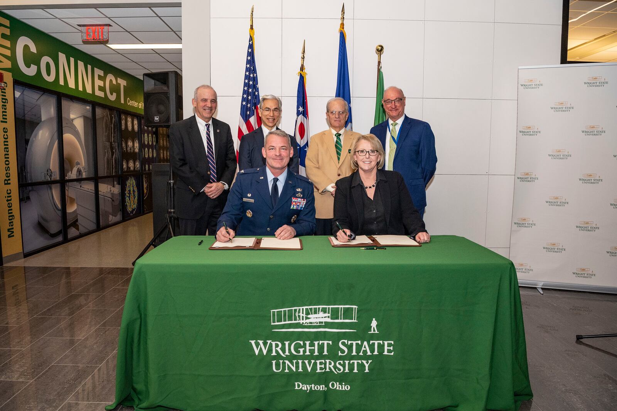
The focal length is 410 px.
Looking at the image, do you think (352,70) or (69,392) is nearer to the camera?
(69,392)

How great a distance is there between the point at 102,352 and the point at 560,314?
132 inches

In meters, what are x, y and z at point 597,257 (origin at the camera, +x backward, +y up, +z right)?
(-3.80, -0.48, 2.69)

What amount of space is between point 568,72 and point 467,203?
1481 mm

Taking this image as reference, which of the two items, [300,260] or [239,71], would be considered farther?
[239,71]

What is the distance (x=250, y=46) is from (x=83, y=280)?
2.86 meters

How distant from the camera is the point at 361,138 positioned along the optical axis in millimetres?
2457

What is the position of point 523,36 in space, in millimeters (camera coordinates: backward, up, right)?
(-4113, 1705, 2165)

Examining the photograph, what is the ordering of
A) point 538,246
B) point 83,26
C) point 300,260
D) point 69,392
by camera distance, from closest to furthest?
1. point 300,260
2. point 69,392
3. point 538,246
4. point 83,26

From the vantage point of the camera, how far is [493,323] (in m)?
1.76

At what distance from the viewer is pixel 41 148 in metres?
5.43

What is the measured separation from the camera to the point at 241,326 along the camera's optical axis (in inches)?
69.4

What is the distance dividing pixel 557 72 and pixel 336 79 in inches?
79.5

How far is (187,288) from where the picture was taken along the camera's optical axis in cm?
174

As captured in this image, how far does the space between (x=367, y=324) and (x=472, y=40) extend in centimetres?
346

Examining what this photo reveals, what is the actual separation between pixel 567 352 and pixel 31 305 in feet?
13.2

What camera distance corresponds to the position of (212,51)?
13.2 ft

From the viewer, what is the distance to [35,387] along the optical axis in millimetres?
2129

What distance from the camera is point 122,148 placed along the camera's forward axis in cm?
802

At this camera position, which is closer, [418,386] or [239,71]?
[418,386]

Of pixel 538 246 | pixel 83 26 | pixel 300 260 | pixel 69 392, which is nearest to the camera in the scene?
pixel 300 260

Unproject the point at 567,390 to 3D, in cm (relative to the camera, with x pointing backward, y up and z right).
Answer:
(-213, -96, 135)

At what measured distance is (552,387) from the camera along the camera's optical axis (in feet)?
7.06
